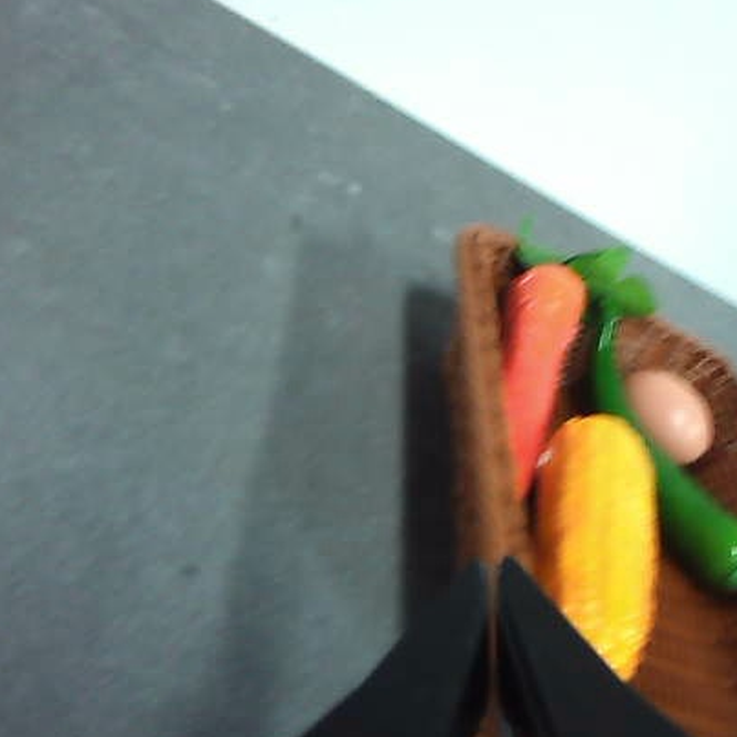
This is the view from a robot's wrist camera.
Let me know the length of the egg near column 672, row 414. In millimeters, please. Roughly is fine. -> 57 millimetres
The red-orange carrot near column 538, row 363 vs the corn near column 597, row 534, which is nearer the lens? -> The corn
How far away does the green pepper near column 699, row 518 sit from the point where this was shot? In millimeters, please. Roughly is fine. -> 388 millimetres
